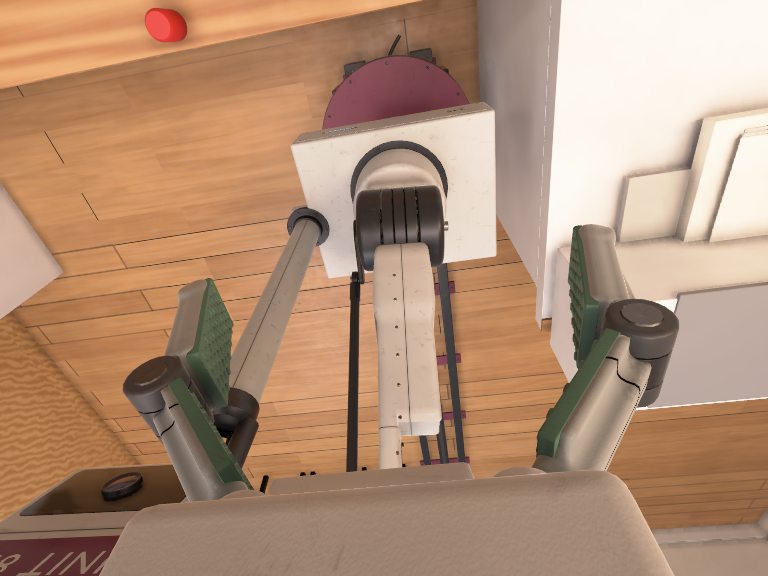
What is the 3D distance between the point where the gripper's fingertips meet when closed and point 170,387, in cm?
8.5

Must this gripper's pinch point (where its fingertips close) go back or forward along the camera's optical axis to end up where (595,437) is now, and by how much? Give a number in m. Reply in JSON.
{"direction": "back", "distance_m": 0.077}

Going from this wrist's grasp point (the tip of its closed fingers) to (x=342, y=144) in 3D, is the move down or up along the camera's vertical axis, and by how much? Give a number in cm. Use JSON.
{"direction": "up", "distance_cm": 26.4}

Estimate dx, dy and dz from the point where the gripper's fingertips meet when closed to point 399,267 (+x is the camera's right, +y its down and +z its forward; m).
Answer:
(0.019, -0.024, 0.382)

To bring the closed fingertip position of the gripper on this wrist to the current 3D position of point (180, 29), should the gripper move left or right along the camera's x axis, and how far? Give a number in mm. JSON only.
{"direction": "left", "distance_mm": 321}

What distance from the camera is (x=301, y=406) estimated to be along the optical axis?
2.29 meters

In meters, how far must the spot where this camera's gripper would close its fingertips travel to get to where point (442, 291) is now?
1.65

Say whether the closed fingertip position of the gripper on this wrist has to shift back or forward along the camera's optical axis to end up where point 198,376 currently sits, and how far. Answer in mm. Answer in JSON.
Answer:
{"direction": "back", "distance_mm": 37}

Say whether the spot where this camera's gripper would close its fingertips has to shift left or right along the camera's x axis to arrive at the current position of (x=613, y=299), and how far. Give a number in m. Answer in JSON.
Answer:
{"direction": "right", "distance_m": 0.060}

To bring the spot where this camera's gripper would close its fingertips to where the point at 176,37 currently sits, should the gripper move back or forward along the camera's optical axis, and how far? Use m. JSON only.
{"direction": "forward", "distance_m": 0.462}

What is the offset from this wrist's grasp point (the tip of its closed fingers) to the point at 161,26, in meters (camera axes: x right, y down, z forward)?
(-0.338, -0.391, 0.439)

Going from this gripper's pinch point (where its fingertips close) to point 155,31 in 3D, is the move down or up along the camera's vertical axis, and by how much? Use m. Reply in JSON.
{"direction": "up", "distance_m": 0.386}

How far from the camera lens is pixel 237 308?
1910 millimetres

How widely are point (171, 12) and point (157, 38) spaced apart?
0.150 feet

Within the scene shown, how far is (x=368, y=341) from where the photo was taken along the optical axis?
201.0cm

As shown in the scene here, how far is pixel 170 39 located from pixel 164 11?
35 millimetres

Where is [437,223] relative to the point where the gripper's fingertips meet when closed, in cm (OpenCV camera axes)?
(7.5, -8.9, 41.0)

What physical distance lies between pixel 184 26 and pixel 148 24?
5.4 cm

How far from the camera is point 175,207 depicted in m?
1.63

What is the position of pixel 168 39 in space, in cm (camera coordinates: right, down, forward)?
(-33.2, -38.3, 60.9)
